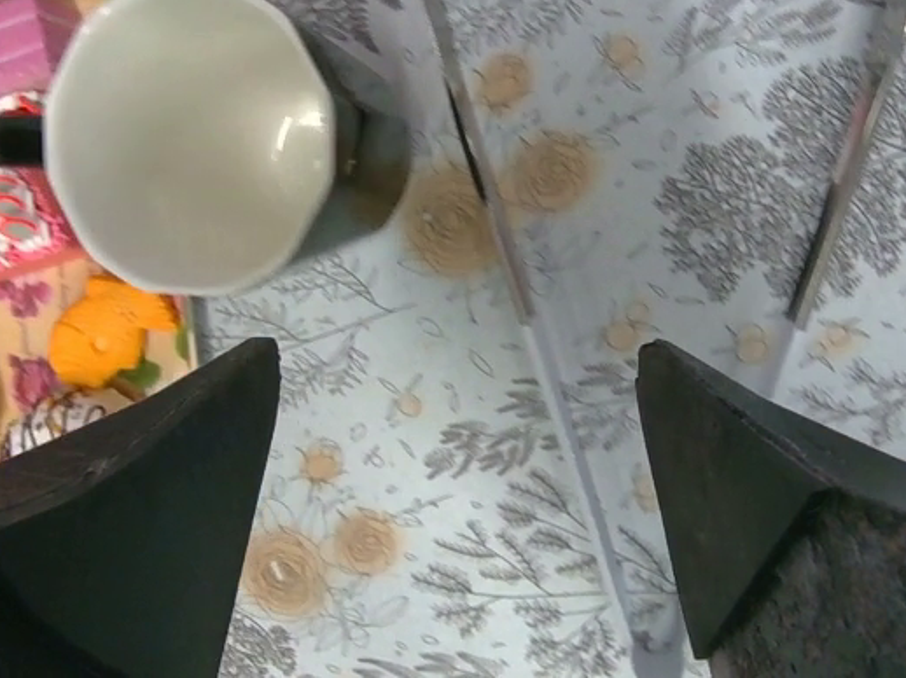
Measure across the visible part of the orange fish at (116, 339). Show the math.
Actual span ~ 3.4 cm
Endpoints: (80, 300), (137, 362)
Apparent span = sqrt((137 - 80)**2 + (362 - 300)**2) = 84 px
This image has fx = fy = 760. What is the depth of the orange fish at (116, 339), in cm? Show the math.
Distance = focal length * actual span / apparent span = 760 * 3.4 / 84 = 30.8 cm
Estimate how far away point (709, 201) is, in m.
0.277
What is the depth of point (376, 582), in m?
0.319
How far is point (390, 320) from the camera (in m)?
0.307
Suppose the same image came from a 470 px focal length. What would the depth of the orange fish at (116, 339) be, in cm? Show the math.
Distance = focal length * actual span / apparent span = 470 * 3.4 / 84 = 19.0 cm
